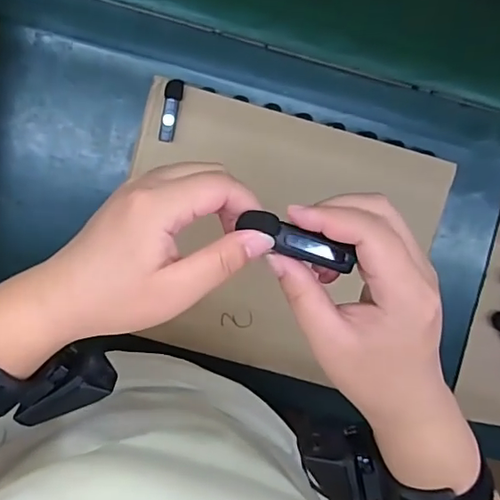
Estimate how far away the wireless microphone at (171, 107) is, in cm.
57.0
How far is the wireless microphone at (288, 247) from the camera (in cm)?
27.2
